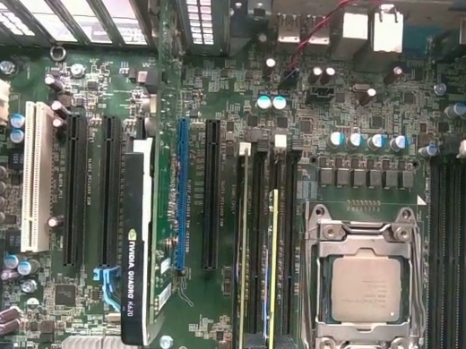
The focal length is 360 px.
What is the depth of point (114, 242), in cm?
21.1
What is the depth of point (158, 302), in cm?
15.4
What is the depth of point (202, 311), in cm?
21.9
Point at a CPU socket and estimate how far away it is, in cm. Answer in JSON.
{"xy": [365, 291], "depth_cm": 21.7}
